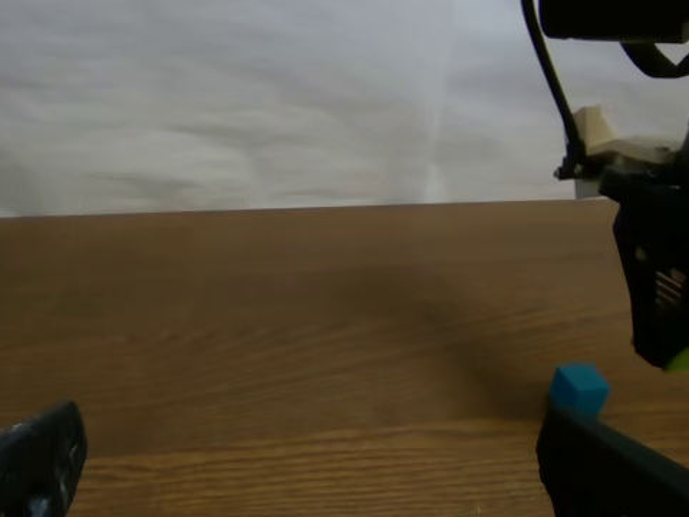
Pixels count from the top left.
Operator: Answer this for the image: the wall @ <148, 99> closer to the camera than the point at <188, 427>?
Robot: no
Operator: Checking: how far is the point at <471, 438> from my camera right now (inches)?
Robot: I'd estimate 12.5 in.
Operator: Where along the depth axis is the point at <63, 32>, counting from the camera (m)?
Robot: Looks like 0.482 m.
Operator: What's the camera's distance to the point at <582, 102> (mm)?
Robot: About 656 mm from the camera.
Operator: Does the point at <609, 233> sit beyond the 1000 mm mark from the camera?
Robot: no
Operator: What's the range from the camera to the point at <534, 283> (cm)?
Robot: Close to 50.2 cm.
